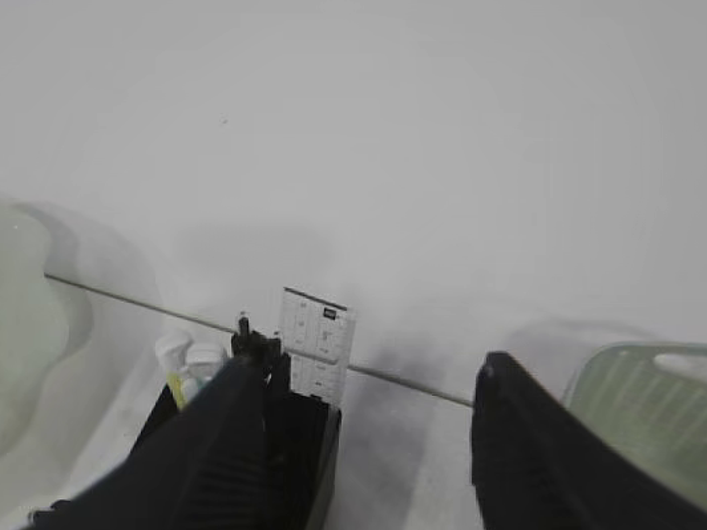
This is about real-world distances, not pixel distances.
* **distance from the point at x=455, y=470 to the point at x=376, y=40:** 37.7 centimeters
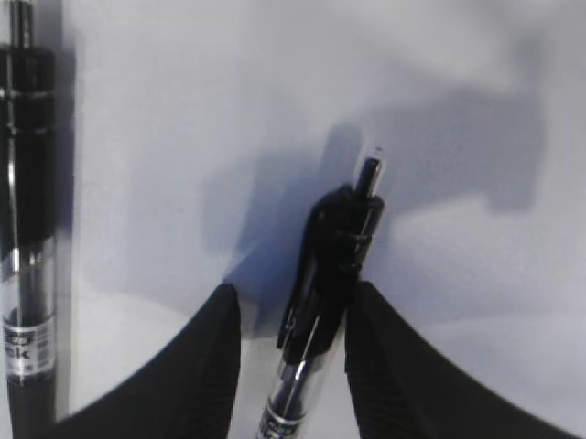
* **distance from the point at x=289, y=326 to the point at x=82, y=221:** 5.9 centimeters
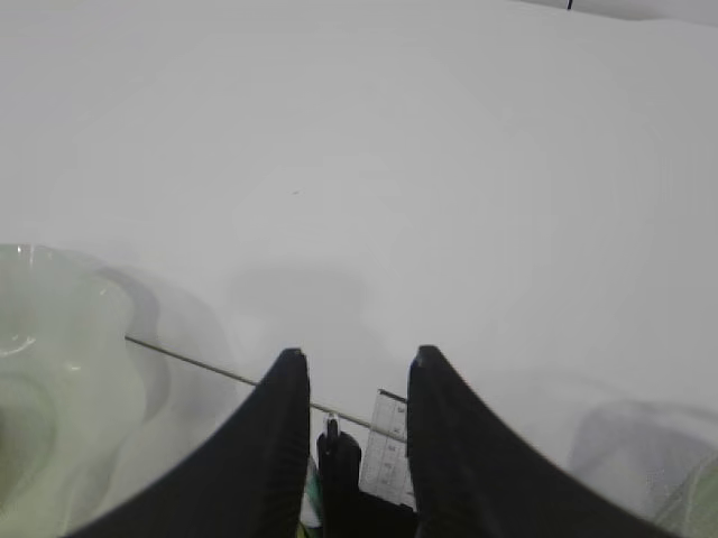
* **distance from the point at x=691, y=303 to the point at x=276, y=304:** 29.5 centimeters
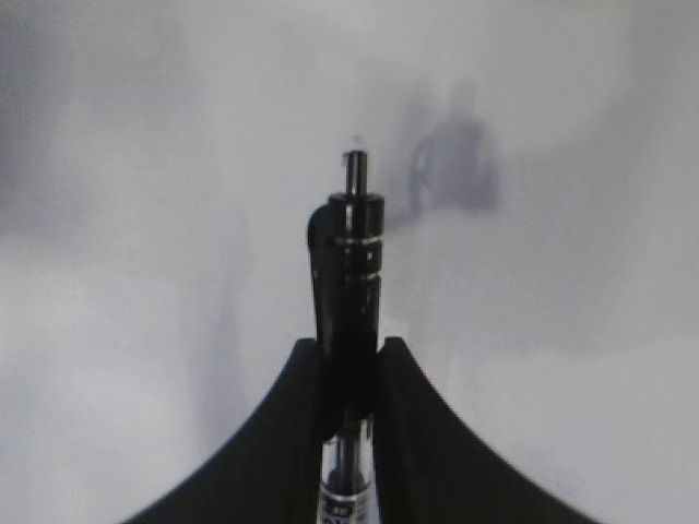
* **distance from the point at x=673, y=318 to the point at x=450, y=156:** 8.6 centimeters
